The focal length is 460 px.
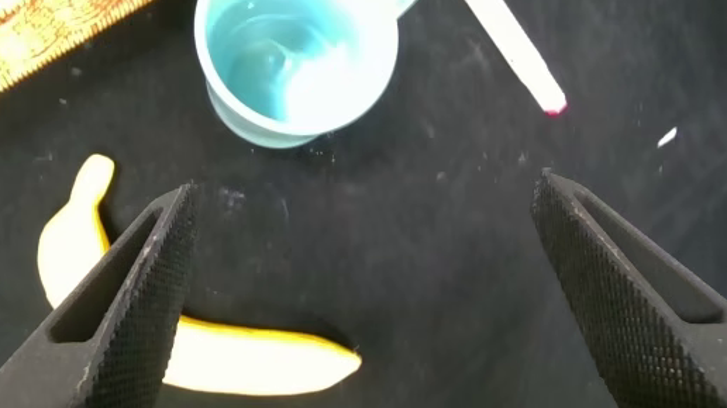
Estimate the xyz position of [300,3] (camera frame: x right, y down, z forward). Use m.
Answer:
(-0.031, -0.097, 0.219)

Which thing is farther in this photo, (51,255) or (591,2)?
(591,2)

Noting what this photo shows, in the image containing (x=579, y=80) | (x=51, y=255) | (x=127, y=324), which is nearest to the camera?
(x=127, y=324)

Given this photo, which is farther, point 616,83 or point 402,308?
point 616,83

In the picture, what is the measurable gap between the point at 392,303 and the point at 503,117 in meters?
0.14

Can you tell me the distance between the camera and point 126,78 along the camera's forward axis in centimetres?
23.9

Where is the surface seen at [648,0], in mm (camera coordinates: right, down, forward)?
(209, -150, 351)

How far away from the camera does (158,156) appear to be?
24.5 centimetres

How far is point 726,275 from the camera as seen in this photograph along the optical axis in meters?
0.38

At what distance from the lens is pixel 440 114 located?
29.7cm

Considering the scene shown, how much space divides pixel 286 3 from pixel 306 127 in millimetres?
82

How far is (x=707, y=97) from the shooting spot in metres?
0.37

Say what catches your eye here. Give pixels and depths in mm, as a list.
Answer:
- banana (254, 359): 234 mm
- mug (295, 49): 257 mm

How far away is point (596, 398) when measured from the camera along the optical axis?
336 millimetres

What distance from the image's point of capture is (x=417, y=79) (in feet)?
0.96

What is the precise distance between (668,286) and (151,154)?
0.24 m

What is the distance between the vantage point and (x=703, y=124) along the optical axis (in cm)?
36.8

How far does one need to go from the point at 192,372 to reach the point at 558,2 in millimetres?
332
